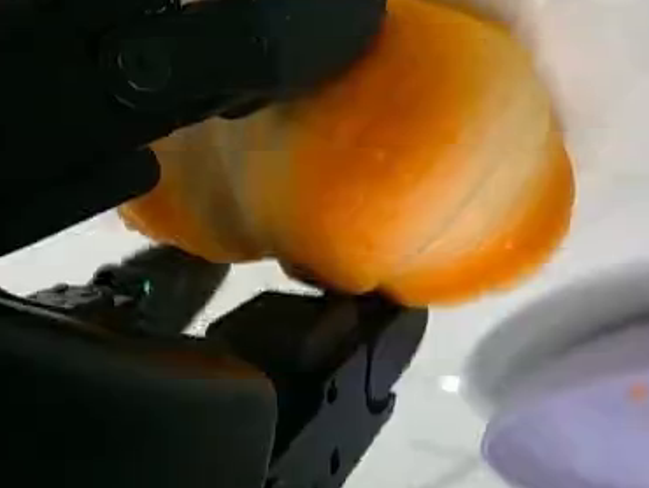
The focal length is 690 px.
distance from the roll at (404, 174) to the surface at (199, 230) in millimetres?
49 mm
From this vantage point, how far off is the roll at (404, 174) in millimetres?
107 mm
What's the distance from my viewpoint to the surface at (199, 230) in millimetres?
137 mm
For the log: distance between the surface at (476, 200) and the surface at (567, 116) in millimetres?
54 mm
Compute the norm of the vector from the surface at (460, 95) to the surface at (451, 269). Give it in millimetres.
30 mm
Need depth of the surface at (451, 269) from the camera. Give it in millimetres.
121 mm
